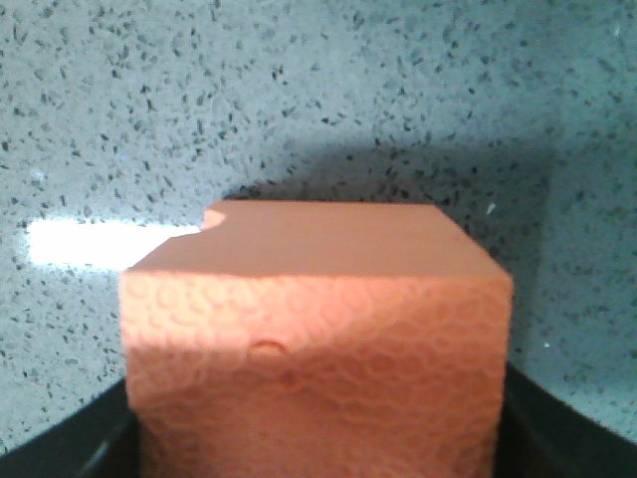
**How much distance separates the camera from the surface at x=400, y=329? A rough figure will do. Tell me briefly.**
The estimated depth of the surface at x=400, y=329 from the camera is 3in.

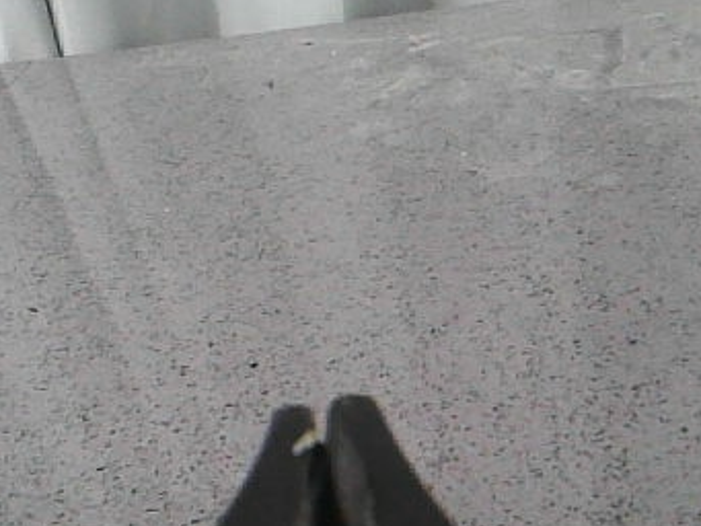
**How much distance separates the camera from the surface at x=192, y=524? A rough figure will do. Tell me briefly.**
The estimated depth of the surface at x=192, y=524 from the camera is 14in.

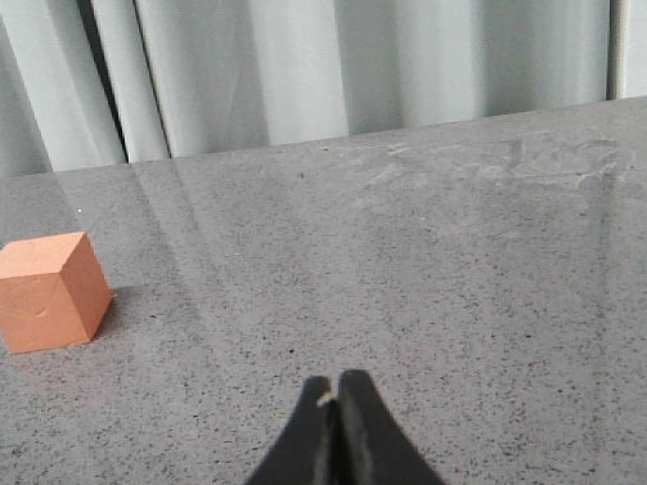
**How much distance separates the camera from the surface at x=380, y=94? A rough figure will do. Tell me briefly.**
The estimated depth of the surface at x=380, y=94 from the camera is 30in.

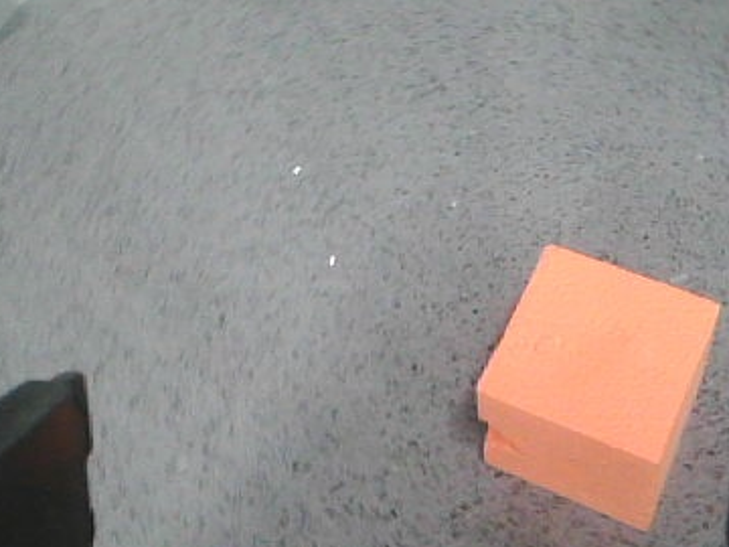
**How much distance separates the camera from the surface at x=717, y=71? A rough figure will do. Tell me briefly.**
The estimated depth of the surface at x=717, y=71 from the camera is 17in.

